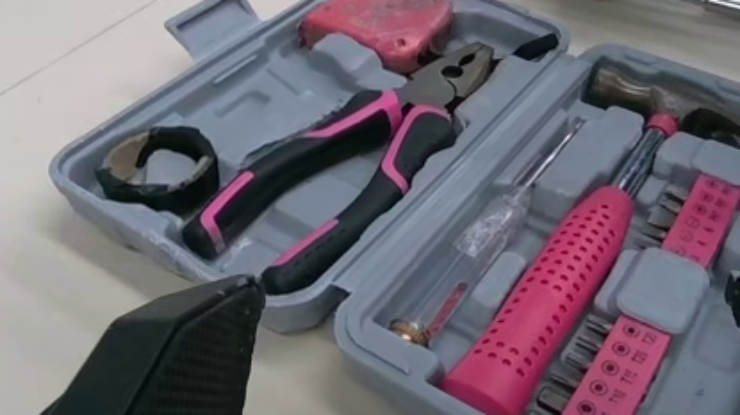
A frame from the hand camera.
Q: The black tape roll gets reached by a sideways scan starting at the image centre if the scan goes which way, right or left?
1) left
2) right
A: 1
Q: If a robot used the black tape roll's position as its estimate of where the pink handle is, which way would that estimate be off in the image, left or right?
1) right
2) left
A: 2
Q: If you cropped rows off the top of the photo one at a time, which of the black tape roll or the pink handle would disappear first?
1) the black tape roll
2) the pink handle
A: 1
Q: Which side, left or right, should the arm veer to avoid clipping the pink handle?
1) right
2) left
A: 2
